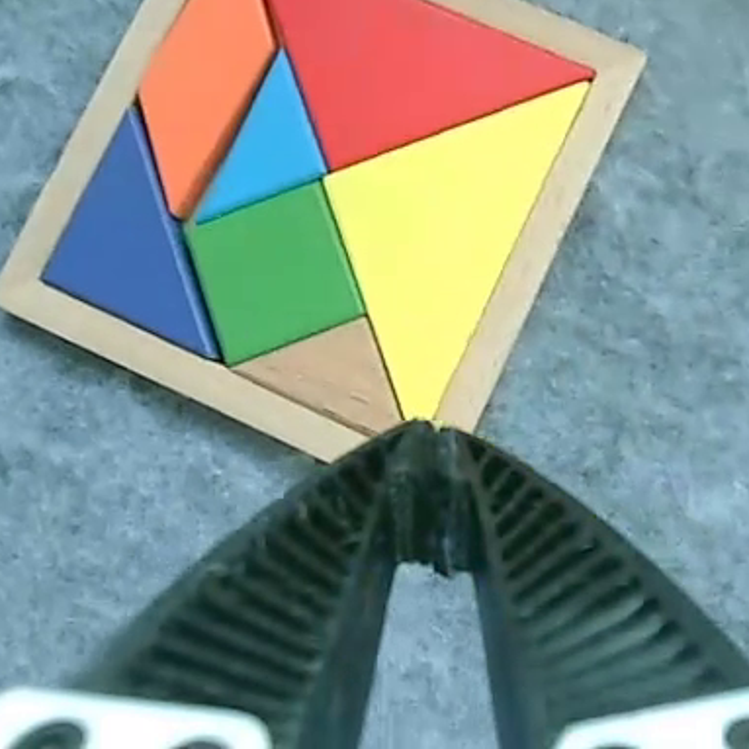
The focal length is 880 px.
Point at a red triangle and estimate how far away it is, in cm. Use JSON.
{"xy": [396, 69], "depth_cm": 21.4}
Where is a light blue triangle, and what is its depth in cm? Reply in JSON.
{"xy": [272, 157], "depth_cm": 21.2}
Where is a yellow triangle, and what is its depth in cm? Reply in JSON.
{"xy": [429, 212], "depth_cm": 20.9}
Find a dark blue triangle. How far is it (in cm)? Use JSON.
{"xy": [122, 259], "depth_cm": 21.1}
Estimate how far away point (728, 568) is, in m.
0.203
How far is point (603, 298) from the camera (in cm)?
21.4
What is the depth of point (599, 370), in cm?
21.1
